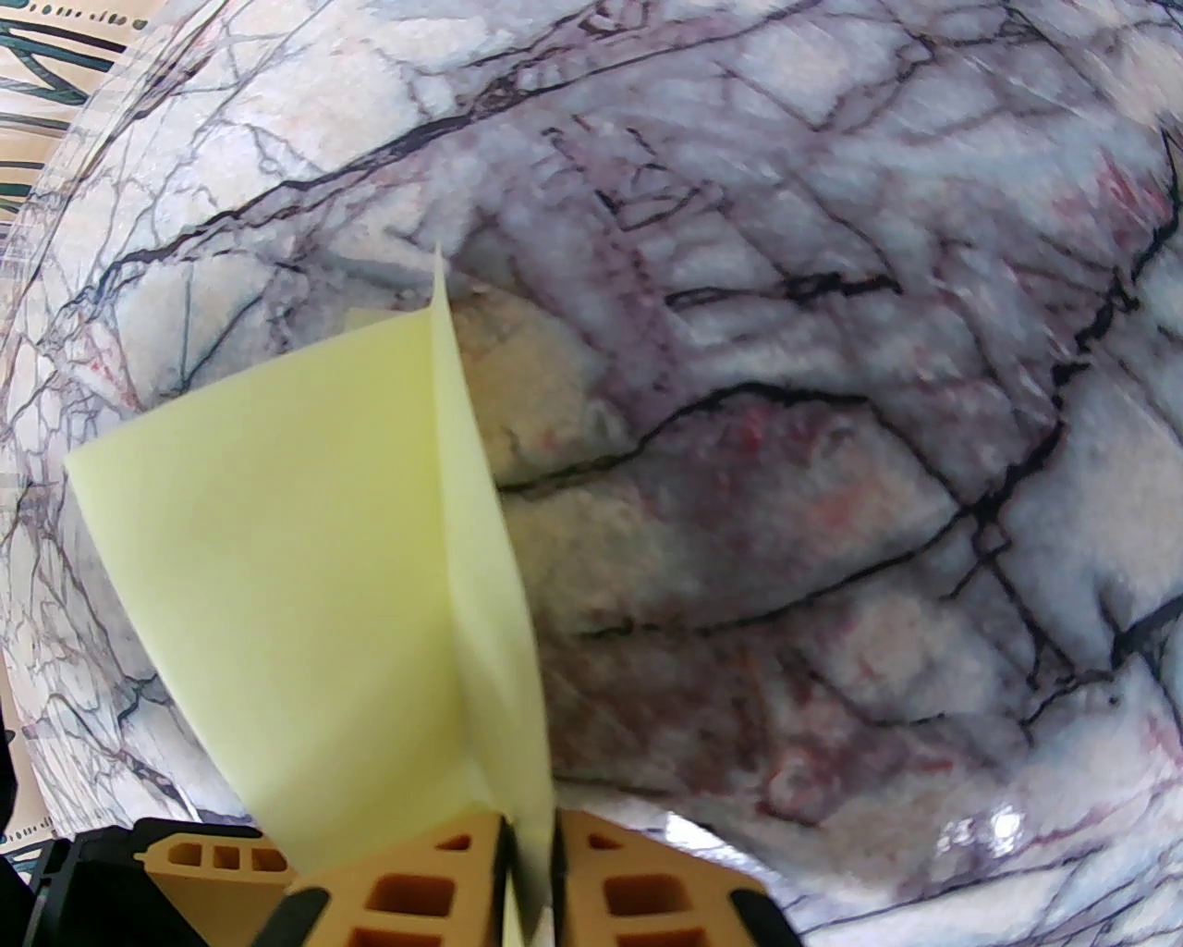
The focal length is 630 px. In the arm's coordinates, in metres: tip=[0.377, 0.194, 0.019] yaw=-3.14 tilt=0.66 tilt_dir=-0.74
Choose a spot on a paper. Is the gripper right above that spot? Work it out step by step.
Paper: pixel (298, 527)
Spot straight below the gripper: (596, 744)
Gap right in the image ~ -0.044 m
Gap up in the image ~ 0.041 m
Image right, in the arm's axes = (cos(yaw), sin(yaw)) = (cos(-3.14), sin(-3.14)) = (-1.000, -0.002)
Image up, in the arm's axes = (-sin(yaw), cos(yaw)) = (0.002, -1.000)
Move = gap right * image right + gap up * image up = -0.044 * (-1.000, -0.002) + 0.041 * (0.002, -1.000) = (0.044, -0.041) m
Goal = tip + move = (0.377, 0.194) + (0.044, -0.041) = (0.421, 0.153) m
Distance to move = sqrt(0.044**2 + (-0.041)**2) = 0.060 m
Lined up (within 0.02 m)? 0.060 >= 0.02, so no
